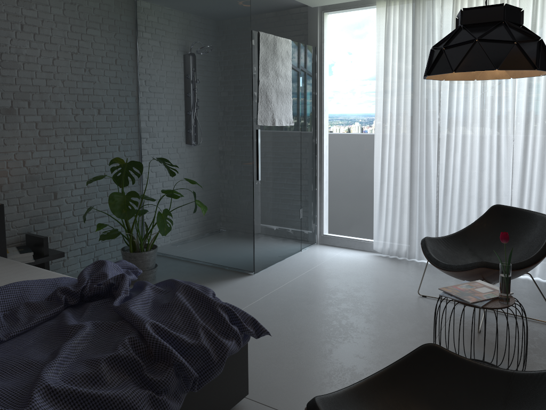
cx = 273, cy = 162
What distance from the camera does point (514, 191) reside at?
400cm

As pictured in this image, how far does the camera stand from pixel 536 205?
12.9 feet

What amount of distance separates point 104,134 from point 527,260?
142 inches

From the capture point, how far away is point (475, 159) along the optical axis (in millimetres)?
4165

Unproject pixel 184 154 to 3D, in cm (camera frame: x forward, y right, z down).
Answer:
(447, -84, -8)

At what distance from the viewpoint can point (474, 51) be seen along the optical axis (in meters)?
2.14

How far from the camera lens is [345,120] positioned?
4903 millimetres

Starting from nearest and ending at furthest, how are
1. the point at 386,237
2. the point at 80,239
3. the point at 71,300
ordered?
the point at 71,300 < the point at 80,239 < the point at 386,237

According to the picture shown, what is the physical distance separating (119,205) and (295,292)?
4.93 feet

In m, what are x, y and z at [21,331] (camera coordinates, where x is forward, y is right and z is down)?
(1.91, -1.02, 0.68)

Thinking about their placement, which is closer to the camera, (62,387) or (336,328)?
(62,387)

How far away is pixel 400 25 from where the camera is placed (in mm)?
4354

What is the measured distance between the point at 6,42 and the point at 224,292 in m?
2.57

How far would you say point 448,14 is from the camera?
4.16 m

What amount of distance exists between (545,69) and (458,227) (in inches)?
92.5

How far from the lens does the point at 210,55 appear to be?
4.20 metres

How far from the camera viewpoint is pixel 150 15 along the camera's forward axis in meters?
4.56

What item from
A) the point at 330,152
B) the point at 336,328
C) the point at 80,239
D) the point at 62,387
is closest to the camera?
the point at 62,387

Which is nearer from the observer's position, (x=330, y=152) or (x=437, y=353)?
(x=437, y=353)

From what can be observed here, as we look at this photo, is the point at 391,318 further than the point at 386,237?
No

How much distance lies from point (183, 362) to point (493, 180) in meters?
3.34

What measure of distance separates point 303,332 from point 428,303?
1054mm

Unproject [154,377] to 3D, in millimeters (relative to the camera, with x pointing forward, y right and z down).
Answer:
(1608, -403, 732)
